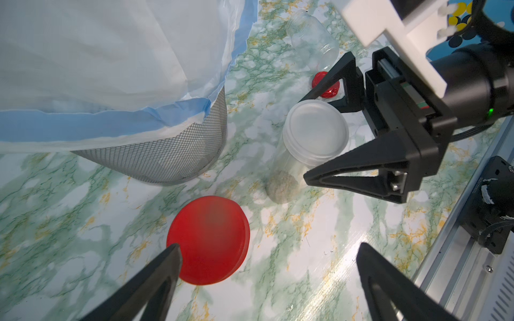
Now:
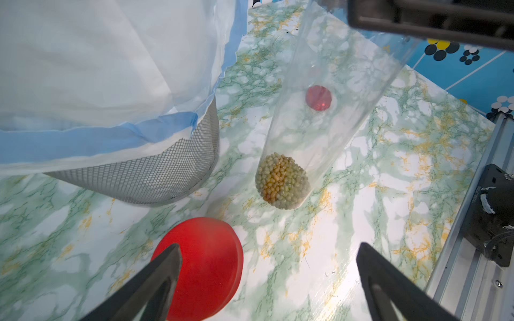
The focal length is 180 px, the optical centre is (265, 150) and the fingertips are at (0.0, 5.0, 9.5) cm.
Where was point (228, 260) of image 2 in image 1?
[236, 234]
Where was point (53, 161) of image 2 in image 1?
[84, 140]
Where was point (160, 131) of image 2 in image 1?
[176, 116]
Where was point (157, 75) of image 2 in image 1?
[175, 63]
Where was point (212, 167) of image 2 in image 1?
[220, 150]
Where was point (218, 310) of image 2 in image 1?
[227, 276]
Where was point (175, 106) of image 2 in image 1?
[189, 92]
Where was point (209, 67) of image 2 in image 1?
[220, 55]
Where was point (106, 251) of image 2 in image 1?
[125, 224]
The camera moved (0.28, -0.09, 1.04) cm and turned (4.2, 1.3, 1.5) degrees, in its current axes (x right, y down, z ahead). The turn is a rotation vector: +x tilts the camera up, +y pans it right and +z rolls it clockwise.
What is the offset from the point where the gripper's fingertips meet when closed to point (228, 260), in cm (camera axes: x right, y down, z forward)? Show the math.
In image 1: (236, 234)
Lens distortion: small
Corrected for the turn = (236, 234) rotated by (-4.2, -1.3, -1.5) degrees = (233, 252)
Disparity in y = 252 - 260 = -8 px, too small to triangulate
Estimated depth: about 14.2 cm
Right of the camera: about -3.0 cm
Down from the camera: about 8.1 cm
From the fingertips = (right, down, depth) - fingertips = (-3.0, 8.1, 14.2) - (0.0, 5.0, 9.5) = (-3.0, 3.1, 4.7) cm
Would closing now pinch that exact spot? no
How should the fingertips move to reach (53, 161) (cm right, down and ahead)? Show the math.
In image 1: (84, 140)
Lens distortion: small, but non-square pixels can throw off triangulation
Estimated depth: about 11.1 cm
Right of the camera = (x - centre x) * depth / focal length = (53 - 265) * 11.1 / 180 = -13.1 cm
Down from the camera = (y - centre y) * depth / focal length = (161 - 150) * 11.1 / 180 = 0.7 cm
From the fingertips = (right, down, depth) - fingertips = (-13.1, 0.7, 11.1) - (0.0, 5.0, 9.5) = (-13.1, -4.3, 1.6) cm
Would closing now pinch that exact spot? no
